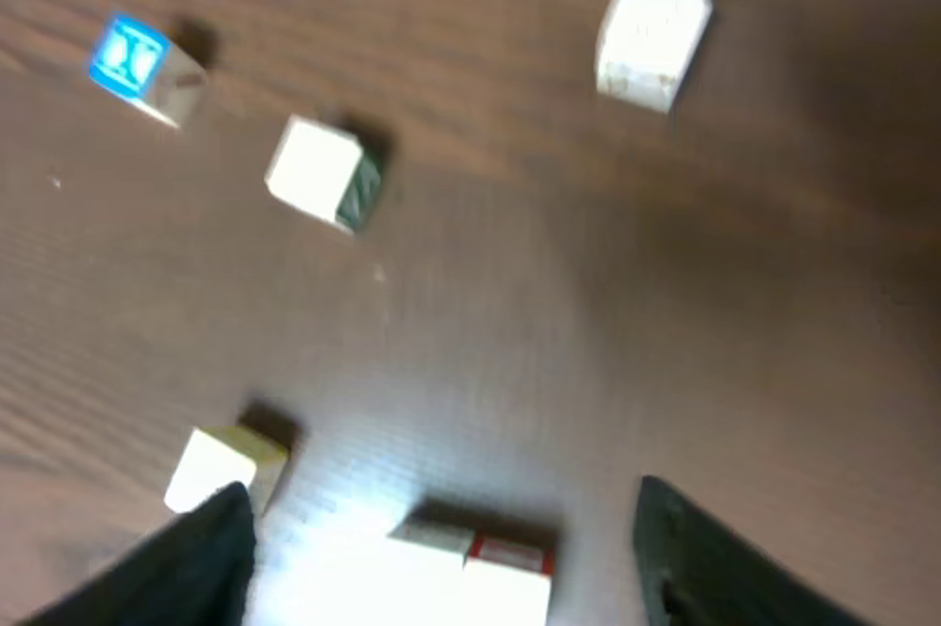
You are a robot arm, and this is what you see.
(1) From the camera's view, to sweep the white cube near (230, 454) away from the gripper, do you sweep to the right?
Solution: No.
(2) Suppose you tipped the photo onto its side so its top edge faced right. Which of the white cube near (230, 454) or the ball block near (323, 179) would sit nearer the right edge?
Solution: The ball block.
